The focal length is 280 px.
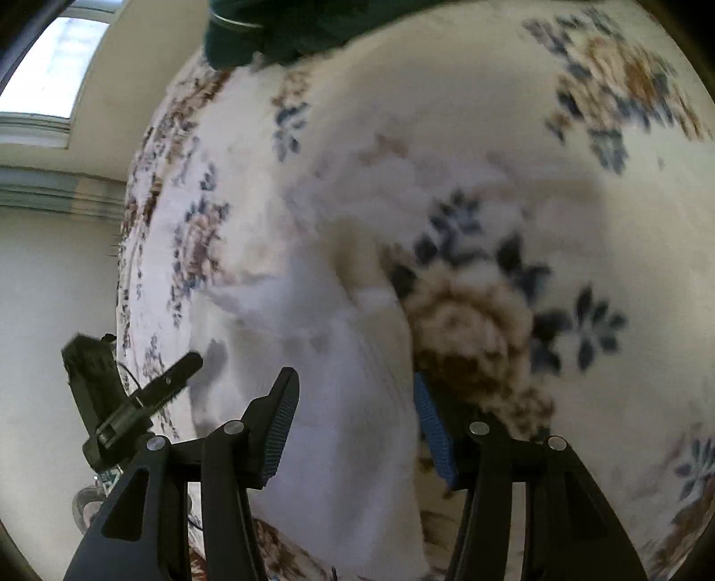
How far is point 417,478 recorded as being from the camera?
176 mm

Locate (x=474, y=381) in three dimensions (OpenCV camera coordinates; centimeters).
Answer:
(7.8, 5.3, 16.3)

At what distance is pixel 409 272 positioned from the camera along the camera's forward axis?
0.19m

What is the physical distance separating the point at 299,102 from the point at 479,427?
0.34 m

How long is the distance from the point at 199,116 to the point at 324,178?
0.44 metres

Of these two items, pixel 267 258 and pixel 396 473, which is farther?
pixel 267 258

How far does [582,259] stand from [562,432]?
0.11 metres

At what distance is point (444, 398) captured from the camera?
0.301 ft

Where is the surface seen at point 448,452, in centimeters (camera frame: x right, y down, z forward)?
(2.7, 4.4, 6.9)

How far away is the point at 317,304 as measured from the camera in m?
0.22

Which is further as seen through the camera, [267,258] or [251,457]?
[267,258]

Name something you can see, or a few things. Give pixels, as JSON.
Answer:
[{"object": "window", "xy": [58, 75]}]

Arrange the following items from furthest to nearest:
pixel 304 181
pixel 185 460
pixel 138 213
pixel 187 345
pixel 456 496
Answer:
pixel 138 213 > pixel 187 345 > pixel 304 181 > pixel 456 496 > pixel 185 460

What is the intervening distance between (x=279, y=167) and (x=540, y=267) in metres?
0.26

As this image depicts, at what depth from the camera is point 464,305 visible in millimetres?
169

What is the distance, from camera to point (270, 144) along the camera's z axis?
276 millimetres

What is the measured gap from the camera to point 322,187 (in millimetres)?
232

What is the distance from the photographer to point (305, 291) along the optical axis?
0.22 m
